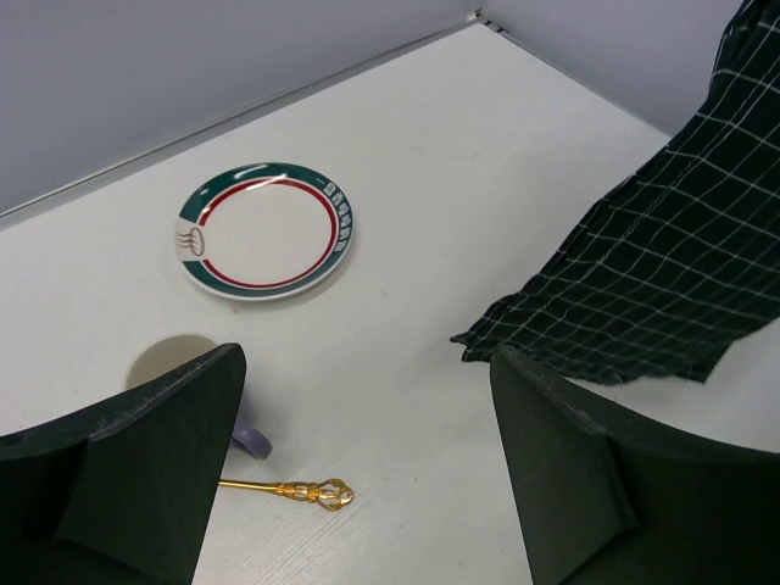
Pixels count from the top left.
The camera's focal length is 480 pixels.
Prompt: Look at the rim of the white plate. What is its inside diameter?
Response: About 184 millimetres.

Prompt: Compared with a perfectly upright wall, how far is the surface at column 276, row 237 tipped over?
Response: About 89 deg.

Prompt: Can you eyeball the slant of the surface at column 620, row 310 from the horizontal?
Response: About 82 deg.

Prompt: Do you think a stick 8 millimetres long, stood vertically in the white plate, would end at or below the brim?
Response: Yes.

